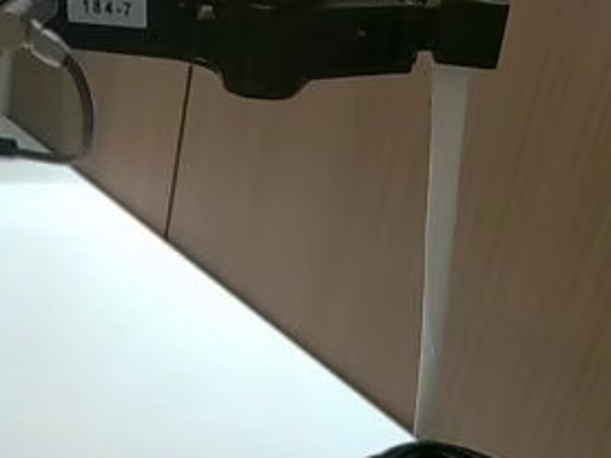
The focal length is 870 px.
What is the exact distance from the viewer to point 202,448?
19.01 inches

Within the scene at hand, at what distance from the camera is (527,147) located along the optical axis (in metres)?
0.465

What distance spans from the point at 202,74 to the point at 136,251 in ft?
0.506

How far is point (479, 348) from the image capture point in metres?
0.498

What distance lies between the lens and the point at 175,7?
0.751ft

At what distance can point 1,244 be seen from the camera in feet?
2.239

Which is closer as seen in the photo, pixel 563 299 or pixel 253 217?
pixel 563 299

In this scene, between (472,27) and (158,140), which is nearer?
(472,27)

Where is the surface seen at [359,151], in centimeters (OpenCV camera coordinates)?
(3.5, -4.9, 56.5)

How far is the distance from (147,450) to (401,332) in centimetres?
17.5

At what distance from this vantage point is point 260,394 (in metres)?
0.549

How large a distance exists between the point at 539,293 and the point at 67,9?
0.311 metres

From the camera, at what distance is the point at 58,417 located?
485 mm

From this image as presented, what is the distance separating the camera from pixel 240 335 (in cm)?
62.1

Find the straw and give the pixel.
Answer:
(441, 259)

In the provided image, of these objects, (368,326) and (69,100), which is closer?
(368,326)

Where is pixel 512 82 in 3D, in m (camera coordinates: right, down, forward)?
(0.110, -0.077, 0.471)
